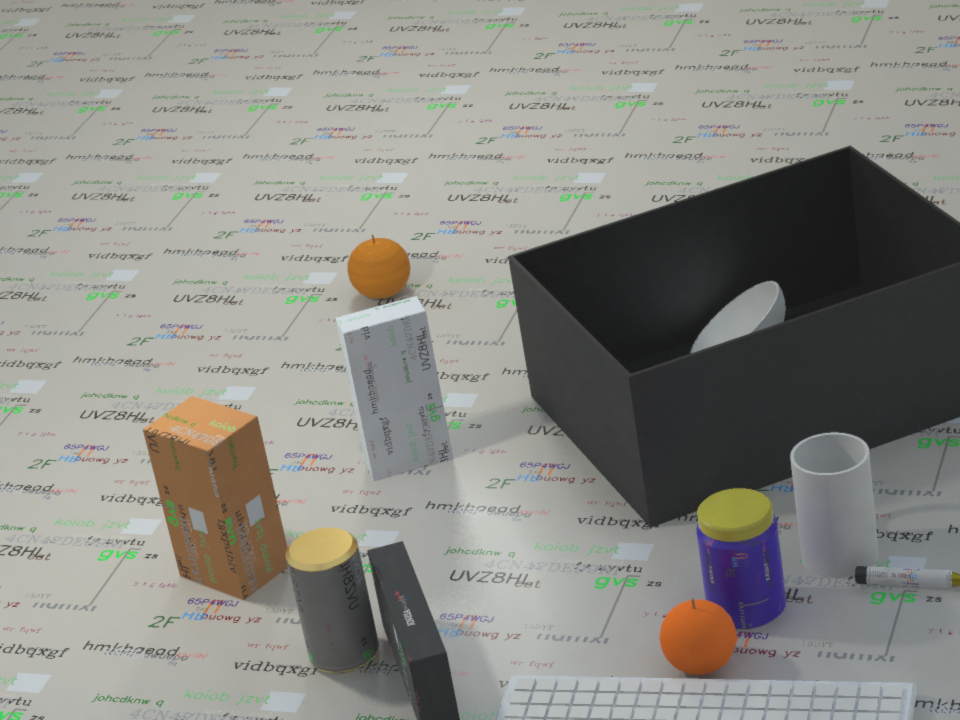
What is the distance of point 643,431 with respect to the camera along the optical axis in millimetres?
2452

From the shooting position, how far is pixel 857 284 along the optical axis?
9.337 feet

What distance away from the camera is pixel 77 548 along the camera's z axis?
8.626ft

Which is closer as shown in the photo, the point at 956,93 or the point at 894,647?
the point at 894,647

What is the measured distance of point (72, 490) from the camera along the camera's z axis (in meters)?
2.73

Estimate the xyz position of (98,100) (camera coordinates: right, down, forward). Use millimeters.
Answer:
(-537, -365, 3647)

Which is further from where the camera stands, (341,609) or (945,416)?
(945,416)

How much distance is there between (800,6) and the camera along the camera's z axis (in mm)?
3554

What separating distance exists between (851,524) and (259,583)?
0.58 m

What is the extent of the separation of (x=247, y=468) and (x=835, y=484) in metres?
0.56

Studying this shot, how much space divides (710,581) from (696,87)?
119.1 centimetres

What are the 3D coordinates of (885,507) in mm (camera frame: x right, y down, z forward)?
(387, 141, 2471)

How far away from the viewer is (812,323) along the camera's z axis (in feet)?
8.11

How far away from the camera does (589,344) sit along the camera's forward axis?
2.50 m

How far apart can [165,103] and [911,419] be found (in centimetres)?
141.0

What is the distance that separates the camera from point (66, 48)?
3.84 meters

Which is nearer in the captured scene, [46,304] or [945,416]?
[945,416]
